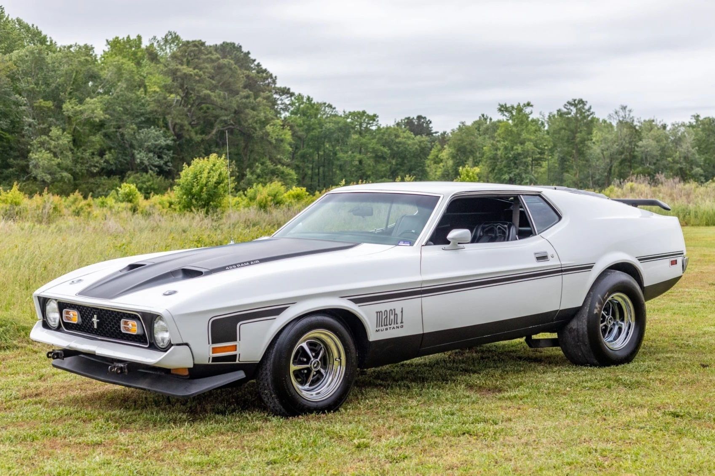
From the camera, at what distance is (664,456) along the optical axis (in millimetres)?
4066

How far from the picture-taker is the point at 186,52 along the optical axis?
6944 cm

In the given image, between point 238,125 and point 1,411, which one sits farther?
point 238,125

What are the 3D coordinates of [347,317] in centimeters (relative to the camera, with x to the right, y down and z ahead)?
(-6, 53, 500)

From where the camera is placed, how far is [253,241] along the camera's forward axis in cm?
588

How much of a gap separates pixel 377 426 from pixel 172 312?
1.44 metres

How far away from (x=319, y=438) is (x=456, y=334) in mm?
1540

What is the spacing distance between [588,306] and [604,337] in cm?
44

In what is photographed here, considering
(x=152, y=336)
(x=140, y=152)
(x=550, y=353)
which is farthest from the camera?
(x=140, y=152)

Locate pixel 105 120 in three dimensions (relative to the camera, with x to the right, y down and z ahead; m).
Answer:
(-22.69, -10.61, 67.94)

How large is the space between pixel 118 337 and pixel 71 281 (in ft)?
2.75

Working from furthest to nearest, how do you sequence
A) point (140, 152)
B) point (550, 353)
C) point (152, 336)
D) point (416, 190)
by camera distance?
point (140, 152) → point (550, 353) → point (416, 190) → point (152, 336)

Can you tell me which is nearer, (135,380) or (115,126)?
(135,380)

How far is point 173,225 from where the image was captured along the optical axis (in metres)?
17.1

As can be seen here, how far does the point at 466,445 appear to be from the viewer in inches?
168

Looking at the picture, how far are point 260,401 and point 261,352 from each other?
0.84 metres

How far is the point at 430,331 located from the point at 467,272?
21.0 inches

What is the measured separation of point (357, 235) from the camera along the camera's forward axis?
566 cm

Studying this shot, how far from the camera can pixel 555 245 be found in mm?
6219

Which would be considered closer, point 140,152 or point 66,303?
point 66,303

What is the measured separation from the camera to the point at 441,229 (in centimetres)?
570

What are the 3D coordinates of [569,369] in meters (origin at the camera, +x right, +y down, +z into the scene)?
(1.79, 1.11, 6.36)

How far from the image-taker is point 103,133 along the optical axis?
68250mm
